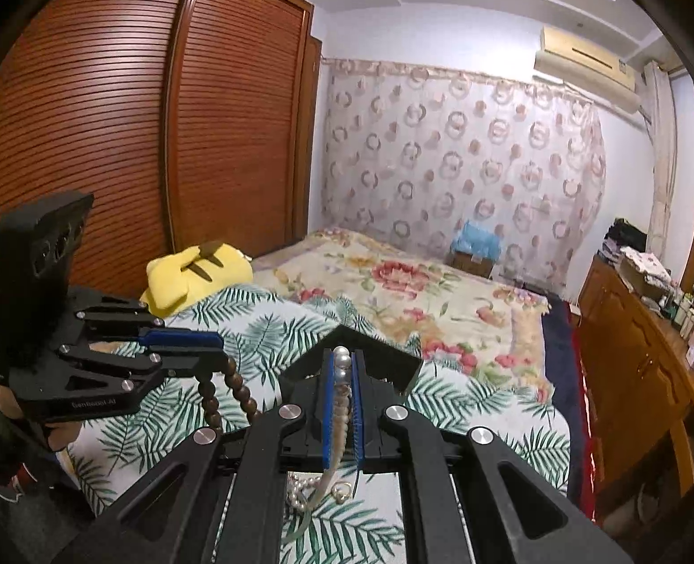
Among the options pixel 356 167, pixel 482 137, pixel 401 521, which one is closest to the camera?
pixel 401 521

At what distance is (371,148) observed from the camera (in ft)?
6.695

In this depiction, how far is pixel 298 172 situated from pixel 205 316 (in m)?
1.169

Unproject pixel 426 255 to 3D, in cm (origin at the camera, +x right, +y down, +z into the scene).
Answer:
(65.4, -21.8, 218.5)

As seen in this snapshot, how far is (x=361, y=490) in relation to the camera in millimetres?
221

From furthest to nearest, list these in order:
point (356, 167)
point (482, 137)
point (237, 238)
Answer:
point (356, 167) > point (482, 137) > point (237, 238)

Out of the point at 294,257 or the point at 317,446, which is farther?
the point at 294,257

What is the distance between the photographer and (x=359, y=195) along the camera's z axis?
7.409 feet

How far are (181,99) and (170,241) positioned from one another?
539 millimetres

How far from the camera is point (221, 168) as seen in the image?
0.960m

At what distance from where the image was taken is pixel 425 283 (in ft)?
4.072

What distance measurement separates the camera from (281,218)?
1.419 meters

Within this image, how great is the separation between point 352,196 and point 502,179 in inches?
49.36

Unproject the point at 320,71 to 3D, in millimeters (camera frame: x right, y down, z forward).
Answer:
(-223, -1873, 1893)

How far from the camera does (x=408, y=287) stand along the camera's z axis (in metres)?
1.194

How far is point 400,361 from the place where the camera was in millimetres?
339

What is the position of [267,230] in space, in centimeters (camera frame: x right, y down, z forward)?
(-40.4, -26.3, 134.8)

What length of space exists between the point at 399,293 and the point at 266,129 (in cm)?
96.4

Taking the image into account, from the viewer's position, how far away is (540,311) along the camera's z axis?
1.087 meters

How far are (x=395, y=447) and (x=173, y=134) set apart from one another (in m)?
1.043

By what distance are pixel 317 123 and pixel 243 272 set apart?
184.7 centimetres

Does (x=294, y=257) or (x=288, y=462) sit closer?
(x=288, y=462)

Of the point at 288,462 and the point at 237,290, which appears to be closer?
the point at 288,462
